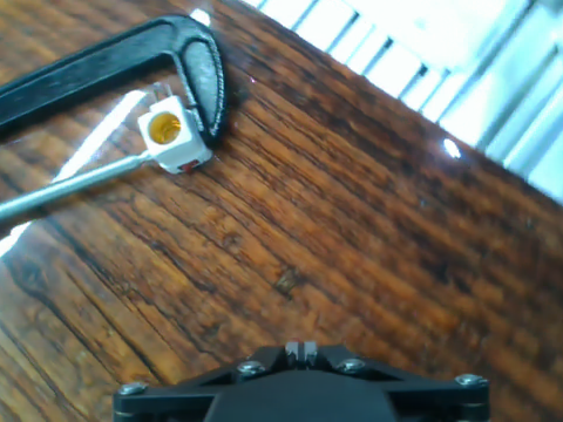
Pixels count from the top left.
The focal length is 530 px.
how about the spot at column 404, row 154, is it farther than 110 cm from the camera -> no
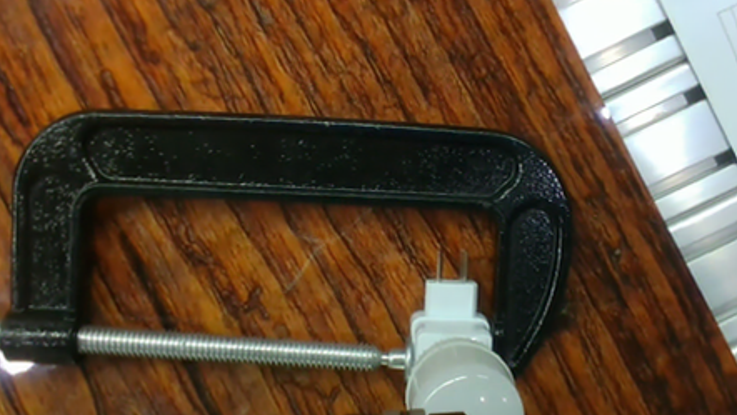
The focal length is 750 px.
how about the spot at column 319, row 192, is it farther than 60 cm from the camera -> no
